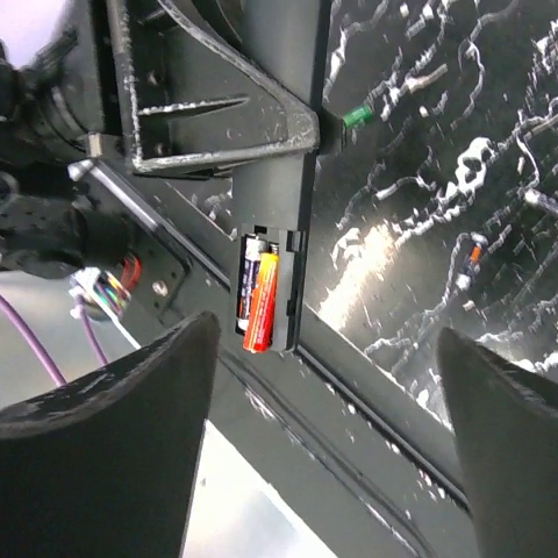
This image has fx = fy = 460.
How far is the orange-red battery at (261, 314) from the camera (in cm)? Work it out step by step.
Real size ≈ 4.4 cm
Endpoints: (254, 352), (274, 253)
Apparent size = √((274 - 254)² + (352 - 253)²) = 101 px
Depth = focal length · real size / apparent size = 460 · 4.4 / 101 = 20.0 cm
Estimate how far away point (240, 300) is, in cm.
21.0
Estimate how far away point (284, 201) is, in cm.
18.9
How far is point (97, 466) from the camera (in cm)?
7.4
